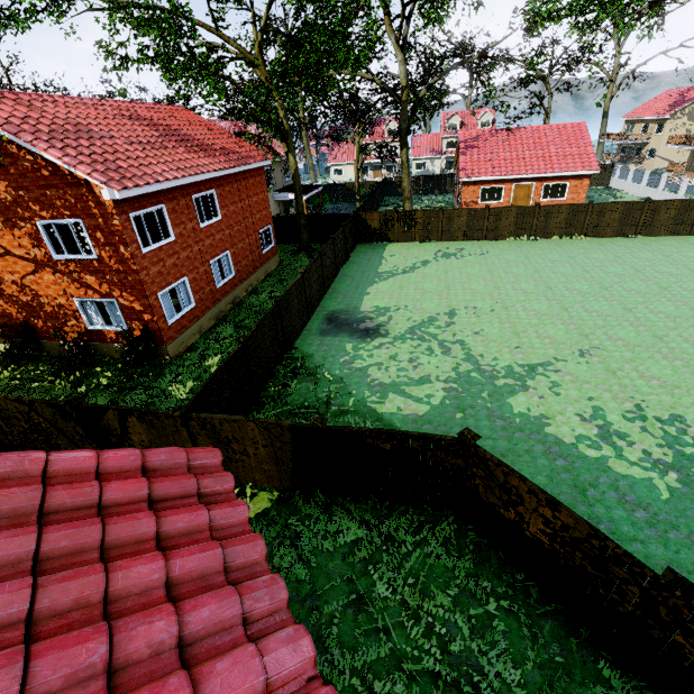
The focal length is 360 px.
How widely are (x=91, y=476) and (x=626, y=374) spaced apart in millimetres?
14816

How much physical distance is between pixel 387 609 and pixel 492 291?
16.0 metres

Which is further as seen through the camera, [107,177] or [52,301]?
[52,301]

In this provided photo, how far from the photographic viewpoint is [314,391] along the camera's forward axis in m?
12.5

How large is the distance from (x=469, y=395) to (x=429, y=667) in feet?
24.5

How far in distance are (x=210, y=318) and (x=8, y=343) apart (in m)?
9.13

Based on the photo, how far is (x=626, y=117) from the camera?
189ft

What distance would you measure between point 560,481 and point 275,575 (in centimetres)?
799

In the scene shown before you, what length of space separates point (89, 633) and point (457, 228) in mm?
28708

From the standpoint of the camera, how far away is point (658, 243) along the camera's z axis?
77.8 feet

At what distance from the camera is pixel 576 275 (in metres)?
20.0

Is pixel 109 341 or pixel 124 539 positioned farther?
pixel 109 341

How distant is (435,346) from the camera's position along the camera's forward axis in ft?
48.1

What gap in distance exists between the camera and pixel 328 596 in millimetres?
7005

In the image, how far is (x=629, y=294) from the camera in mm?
17467

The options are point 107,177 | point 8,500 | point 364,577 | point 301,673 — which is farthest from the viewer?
point 107,177

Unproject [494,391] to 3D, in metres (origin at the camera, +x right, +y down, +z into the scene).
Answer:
(4.89, 1.46, 11.99)

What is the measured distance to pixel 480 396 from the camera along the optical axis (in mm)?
11793

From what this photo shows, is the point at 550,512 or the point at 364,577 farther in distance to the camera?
the point at 364,577

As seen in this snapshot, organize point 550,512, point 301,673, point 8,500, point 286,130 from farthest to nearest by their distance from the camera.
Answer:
point 286,130 → point 550,512 → point 8,500 → point 301,673

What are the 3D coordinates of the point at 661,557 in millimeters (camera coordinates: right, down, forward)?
(6295, 4207, 7313)

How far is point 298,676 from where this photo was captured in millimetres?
3044

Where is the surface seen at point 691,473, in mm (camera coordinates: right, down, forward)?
(8435, 3092, 8955)
